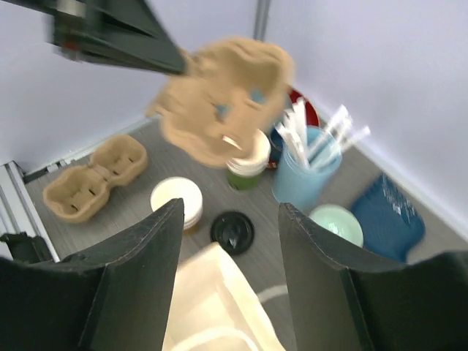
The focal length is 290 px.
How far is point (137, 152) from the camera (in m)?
0.628
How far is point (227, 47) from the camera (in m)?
0.237
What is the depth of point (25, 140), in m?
0.627
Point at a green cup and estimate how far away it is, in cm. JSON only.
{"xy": [244, 171], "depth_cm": 54.2}
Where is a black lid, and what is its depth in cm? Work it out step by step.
Location: (232, 230)
Opposite edges: (215, 218), (251, 244)
Apparent size = √((251 - 215)² + (244 - 218)²) = 44 px
Real size ≈ 8.6 cm
Depth = focal length × real size / apparent size = 290 × 8.6 / 44 = 56.7 cm
